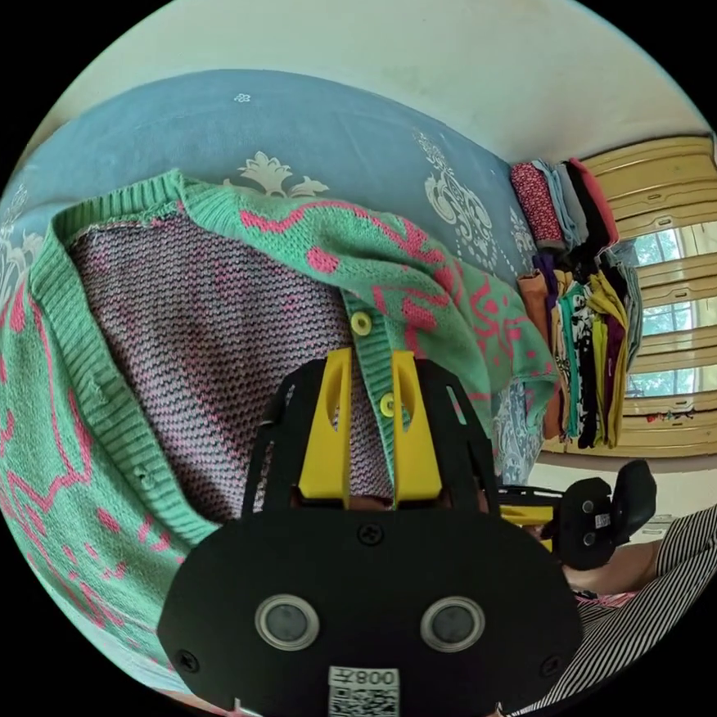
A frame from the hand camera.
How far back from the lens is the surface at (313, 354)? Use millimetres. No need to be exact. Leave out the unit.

199

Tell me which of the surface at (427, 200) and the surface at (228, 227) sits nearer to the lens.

surface at (228, 227)

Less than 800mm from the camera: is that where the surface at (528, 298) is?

Yes.

